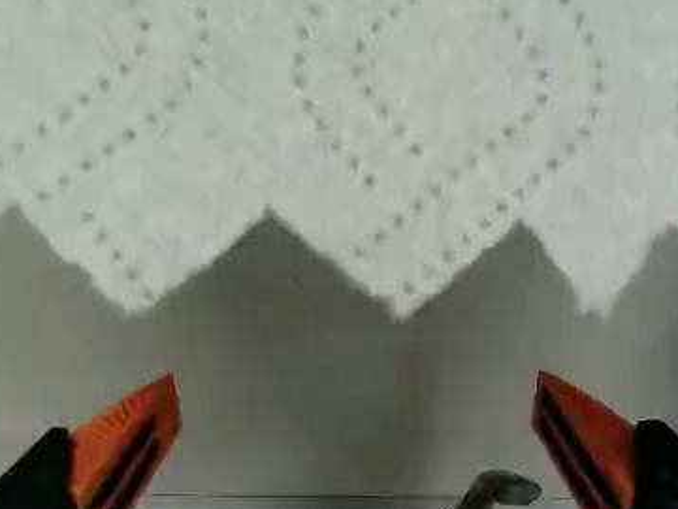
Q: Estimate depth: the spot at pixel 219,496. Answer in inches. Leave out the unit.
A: 14
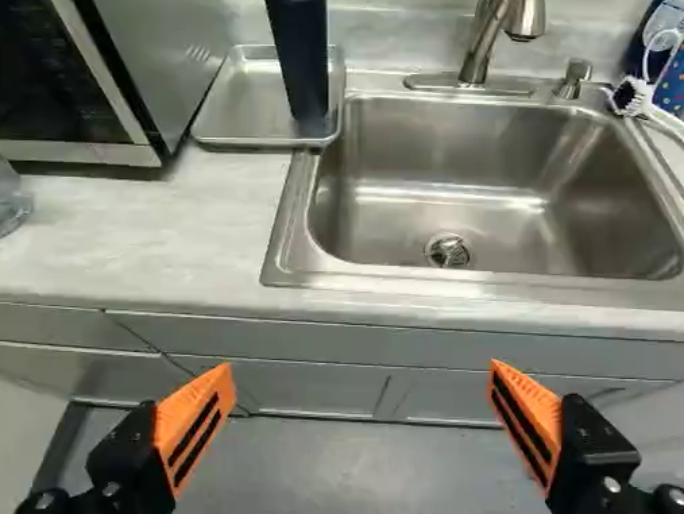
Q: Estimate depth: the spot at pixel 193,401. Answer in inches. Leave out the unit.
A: 5
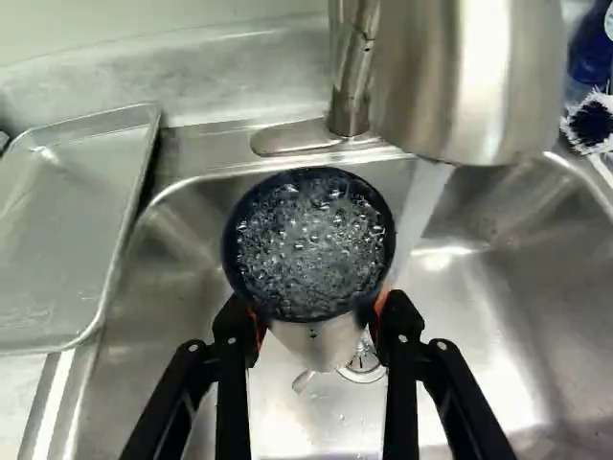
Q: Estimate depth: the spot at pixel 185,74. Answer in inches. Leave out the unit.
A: 12
